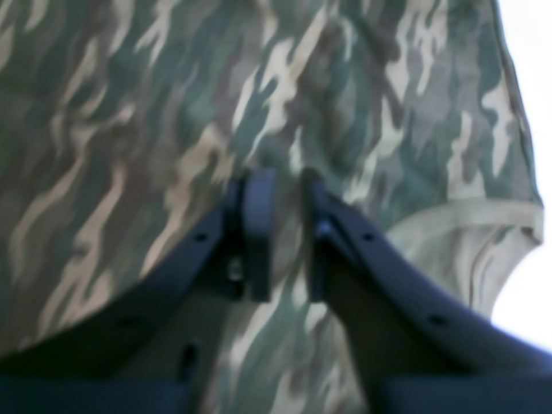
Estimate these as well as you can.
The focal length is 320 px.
The camera depth at the t-shirt at (x=89, y=115) is 211 mm.
The t-shirt at (x=89, y=115) and the spot at pixel (x=228, y=88) are 93 mm apart.
The vector from the spot at pixel (x=99, y=281) to the spot at pixel (x=113, y=171) has a length of 70 mm.
In this image, the depth of the spot at pixel (x=76, y=154) is roughly 208 mm.
distance from the spot at pixel (x=322, y=324) to the spot at pixel (x=76, y=154) is roughly 193 mm
Measured from the camera, the spot at pixel (x=322, y=324) is 202 mm away.
